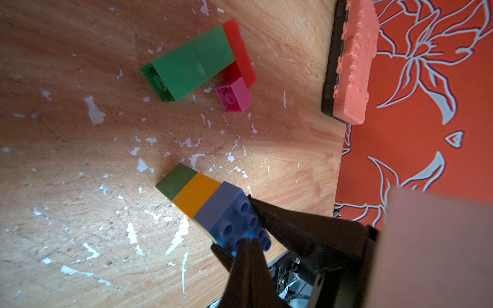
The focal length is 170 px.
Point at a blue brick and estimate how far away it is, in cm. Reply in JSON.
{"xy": [226, 216], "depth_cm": 11.0}
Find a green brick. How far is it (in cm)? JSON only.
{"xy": [211, 44], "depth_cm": 15.4}
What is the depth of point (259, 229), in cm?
12.9
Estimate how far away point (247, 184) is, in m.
0.261
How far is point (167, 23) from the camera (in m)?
0.156
